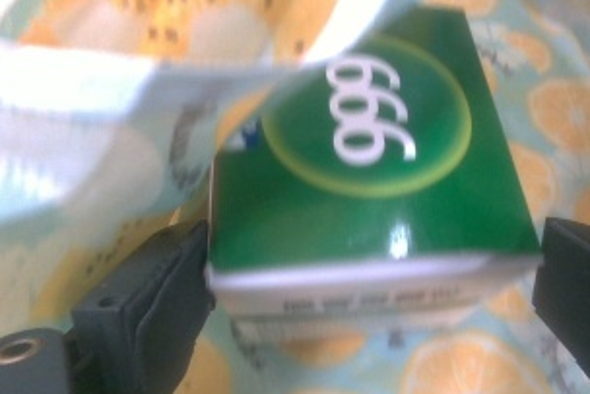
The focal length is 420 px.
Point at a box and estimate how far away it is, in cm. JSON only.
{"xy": [371, 229], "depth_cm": 7.9}
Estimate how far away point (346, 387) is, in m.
0.143
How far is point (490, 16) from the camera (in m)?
0.239
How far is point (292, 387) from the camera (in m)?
0.141
